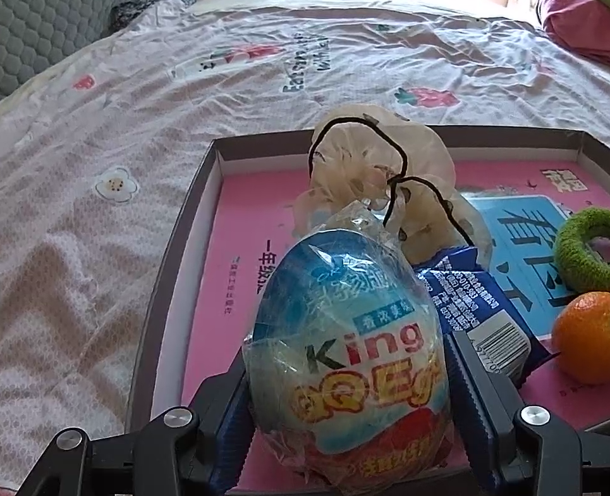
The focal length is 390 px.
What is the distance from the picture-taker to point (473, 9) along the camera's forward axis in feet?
3.174

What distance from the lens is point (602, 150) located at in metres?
0.239

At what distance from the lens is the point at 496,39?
1.972 feet

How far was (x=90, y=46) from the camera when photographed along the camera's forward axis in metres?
0.691

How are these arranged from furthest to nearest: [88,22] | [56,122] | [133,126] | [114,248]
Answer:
[88,22] > [56,122] > [133,126] > [114,248]

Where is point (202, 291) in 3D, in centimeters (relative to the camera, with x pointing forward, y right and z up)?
(19.0, -5.1, -2.1)

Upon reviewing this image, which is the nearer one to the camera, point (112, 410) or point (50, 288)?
point (112, 410)

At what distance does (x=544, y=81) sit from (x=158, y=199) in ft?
1.655

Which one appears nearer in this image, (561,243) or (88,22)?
(561,243)

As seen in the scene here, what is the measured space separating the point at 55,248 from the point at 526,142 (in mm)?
343

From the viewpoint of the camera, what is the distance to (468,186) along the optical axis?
248 mm

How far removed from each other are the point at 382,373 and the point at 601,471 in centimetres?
5.2

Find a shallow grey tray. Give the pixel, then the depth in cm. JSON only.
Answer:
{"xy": [164, 286], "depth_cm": 16.1}

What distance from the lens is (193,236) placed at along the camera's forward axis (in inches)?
7.92

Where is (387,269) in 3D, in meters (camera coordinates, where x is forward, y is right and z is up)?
(0.096, 0.020, -0.005)

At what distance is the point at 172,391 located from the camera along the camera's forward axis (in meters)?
0.141

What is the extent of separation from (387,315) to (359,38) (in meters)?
0.588

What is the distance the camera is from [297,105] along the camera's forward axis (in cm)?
36.6
